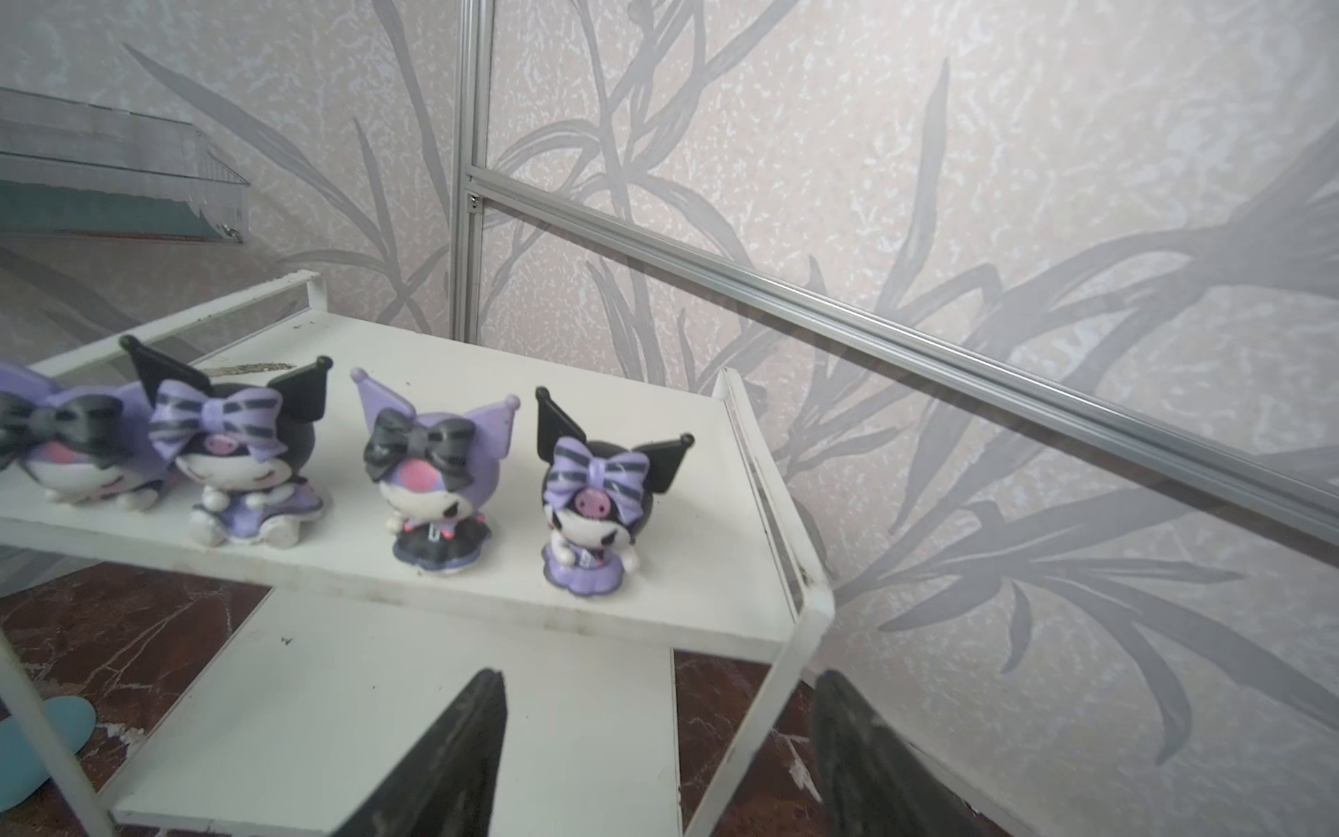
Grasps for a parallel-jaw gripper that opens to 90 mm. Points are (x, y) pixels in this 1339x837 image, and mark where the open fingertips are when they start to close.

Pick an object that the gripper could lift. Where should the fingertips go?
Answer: [[90, 495], [371, 422]]

